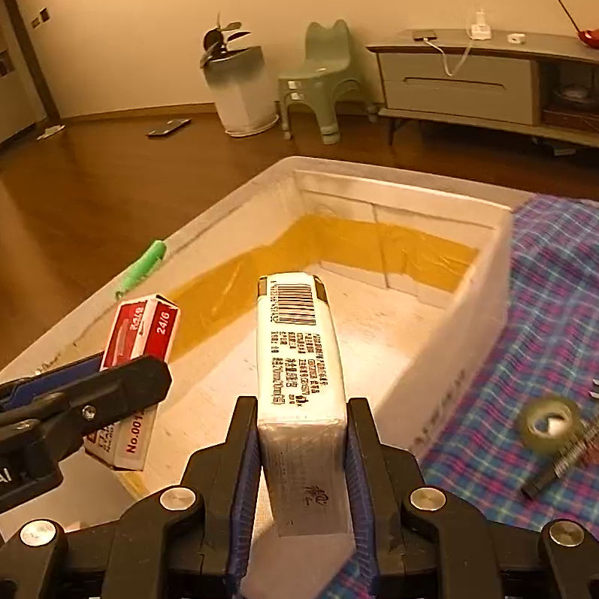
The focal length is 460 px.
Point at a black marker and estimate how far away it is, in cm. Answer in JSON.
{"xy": [588, 434], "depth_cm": 26.0}
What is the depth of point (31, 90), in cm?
449.3
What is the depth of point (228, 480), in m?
0.086
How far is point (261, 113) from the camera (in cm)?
235.4
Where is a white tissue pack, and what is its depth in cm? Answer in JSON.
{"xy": [302, 376], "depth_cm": 12.0}
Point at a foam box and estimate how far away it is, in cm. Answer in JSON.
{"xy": [480, 263], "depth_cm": 28.4}
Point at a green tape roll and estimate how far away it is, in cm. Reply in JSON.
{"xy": [548, 422], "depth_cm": 29.6}
